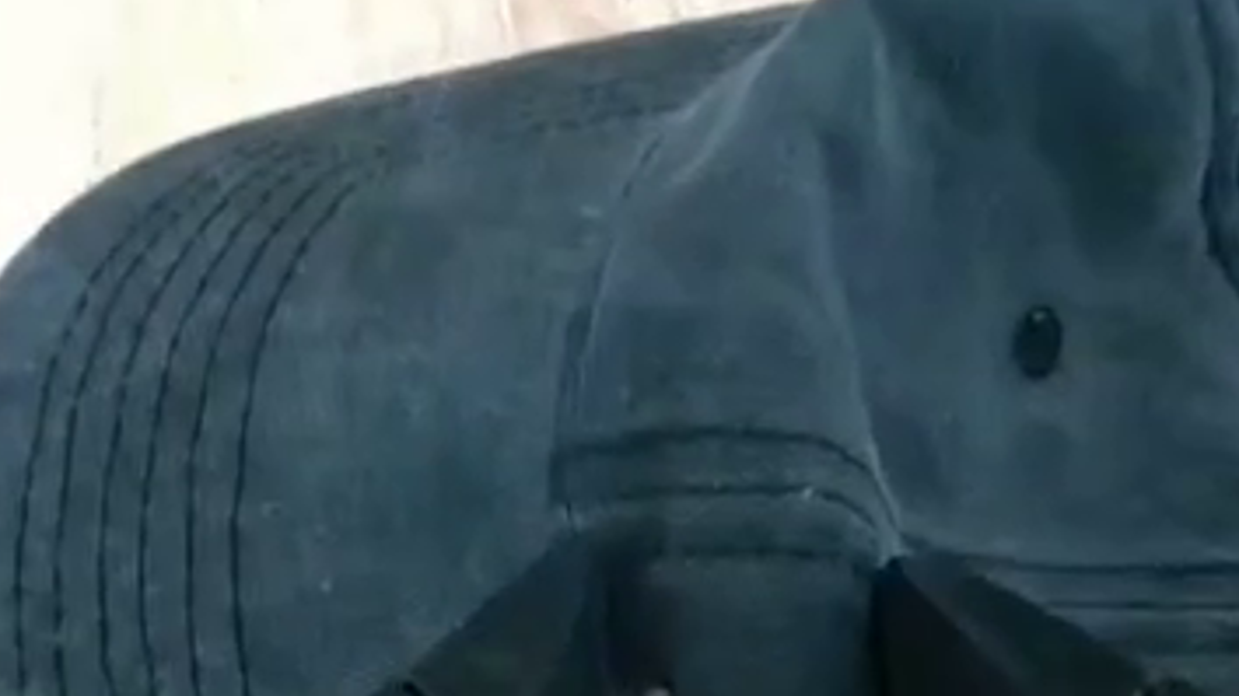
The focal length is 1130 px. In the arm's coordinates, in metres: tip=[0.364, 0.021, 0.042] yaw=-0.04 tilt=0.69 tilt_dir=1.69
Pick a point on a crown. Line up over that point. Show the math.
Crown: pixel (726, 540)
Where the gripper would land: (737, 578)
Offset right in the image ≈ 0.000 m
Offset up in the image ≈ 0.002 m
Image right, in the arm's axes = (cos(yaw), sin(yaw)) = (cos(-0.04), sin(-0.04)) = (0.999, -0.040)
Image up, in the arm's axes = (-sin(yaw), cos(yaw)) = (0.040, 0.999)
Move = offset right · image right + offset up · image up = 0.000 · (0.999, -0.040) + 0.002 · (0.040, 0.999) = (0.000, 0.002) m
Target = tip + move = (0.364, 0.021) + (0.000, 0.002) = (0.364, 0.023) m
Distance to move = √(0.000² + 0.002²) = 0.002 m
Lined up to begin with (within 0.02 m)? 0.002 < 0.02, so yes
